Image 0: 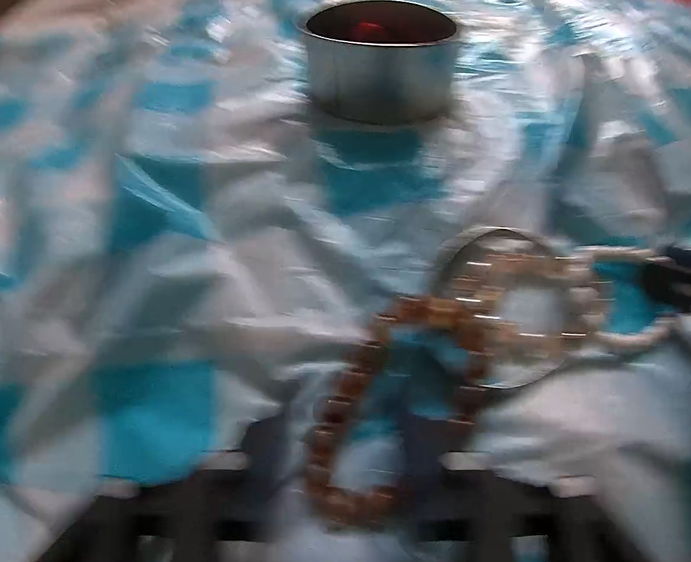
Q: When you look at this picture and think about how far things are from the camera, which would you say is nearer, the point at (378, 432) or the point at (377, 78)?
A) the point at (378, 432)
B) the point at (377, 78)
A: A)
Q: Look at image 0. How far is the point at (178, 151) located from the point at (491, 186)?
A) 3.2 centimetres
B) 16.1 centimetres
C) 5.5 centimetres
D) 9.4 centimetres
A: B)
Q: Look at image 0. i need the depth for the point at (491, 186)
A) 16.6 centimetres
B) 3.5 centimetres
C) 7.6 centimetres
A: A)
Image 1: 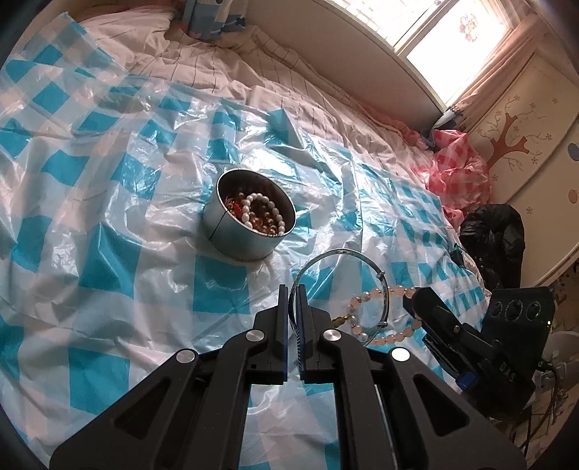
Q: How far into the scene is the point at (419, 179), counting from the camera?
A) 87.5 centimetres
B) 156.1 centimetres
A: A)
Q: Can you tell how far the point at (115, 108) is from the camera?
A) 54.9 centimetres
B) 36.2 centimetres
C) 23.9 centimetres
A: C)
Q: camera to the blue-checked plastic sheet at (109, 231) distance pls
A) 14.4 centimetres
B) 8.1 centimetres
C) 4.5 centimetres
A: A)
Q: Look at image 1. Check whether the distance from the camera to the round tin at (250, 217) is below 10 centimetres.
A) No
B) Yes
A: A)
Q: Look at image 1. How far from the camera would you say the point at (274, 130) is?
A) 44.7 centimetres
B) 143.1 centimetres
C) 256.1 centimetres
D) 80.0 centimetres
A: A)
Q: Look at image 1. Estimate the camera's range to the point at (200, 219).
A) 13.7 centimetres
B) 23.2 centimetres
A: B)
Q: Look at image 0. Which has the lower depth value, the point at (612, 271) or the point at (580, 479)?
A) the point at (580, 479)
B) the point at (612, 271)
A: A)
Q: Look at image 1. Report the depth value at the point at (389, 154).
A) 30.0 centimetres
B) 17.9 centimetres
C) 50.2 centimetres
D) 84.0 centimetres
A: D)
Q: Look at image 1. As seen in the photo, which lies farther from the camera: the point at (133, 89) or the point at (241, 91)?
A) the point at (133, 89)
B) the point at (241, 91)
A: B)
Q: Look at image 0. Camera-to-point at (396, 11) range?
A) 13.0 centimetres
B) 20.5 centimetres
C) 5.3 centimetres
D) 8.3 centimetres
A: B)
